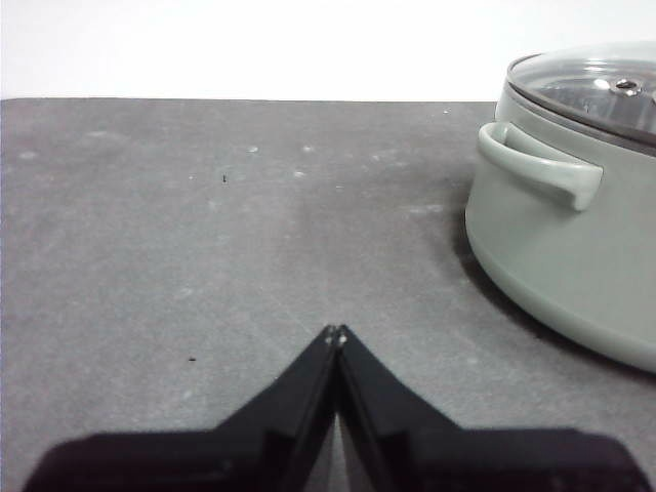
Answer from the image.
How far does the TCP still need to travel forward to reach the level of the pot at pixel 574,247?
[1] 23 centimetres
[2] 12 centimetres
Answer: 2
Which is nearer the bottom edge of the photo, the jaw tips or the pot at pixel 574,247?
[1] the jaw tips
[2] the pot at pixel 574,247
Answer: 1
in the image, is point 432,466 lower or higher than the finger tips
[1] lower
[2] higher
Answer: 1
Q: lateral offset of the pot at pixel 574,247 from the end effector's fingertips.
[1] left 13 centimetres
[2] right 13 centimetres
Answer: 2
